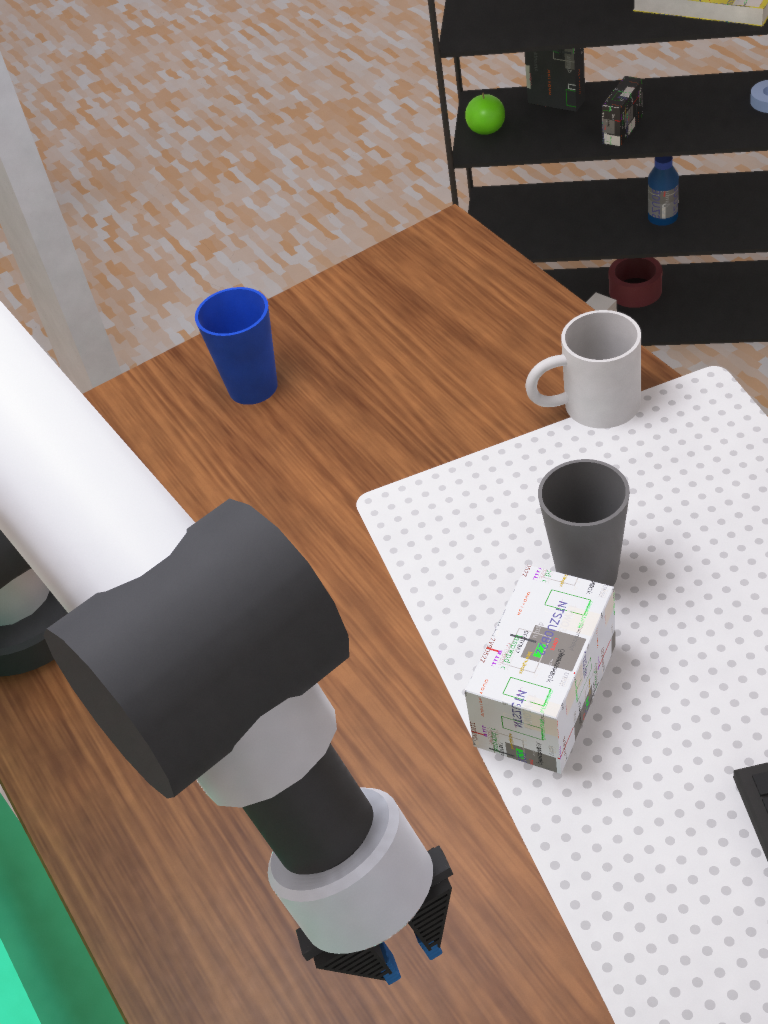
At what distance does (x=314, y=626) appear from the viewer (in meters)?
0.629

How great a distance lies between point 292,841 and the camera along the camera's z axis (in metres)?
0.675

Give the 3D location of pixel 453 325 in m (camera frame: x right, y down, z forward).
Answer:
(0.067, -0.181, 1.328)

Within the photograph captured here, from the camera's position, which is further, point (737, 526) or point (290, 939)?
point (737, 526)

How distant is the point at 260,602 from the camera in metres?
0.616

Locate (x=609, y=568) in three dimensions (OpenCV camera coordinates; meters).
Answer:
(0.175, 0.044, 1.060)

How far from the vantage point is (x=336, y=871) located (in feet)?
2.241

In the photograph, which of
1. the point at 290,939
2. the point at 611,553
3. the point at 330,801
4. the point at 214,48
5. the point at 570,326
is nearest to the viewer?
the point at 330,801

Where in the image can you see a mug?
[591, 380]

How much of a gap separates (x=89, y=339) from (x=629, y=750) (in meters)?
1.368

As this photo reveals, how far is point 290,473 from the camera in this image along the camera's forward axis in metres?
1.224

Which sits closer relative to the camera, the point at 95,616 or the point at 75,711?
the point at 95,616

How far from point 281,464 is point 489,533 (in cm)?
21.1

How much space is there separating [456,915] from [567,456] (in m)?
0.432

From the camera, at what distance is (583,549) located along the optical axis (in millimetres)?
1030

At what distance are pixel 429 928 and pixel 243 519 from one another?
25.2 centimetres

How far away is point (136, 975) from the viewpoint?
0.924 meters

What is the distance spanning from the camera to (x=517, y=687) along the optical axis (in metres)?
0.949
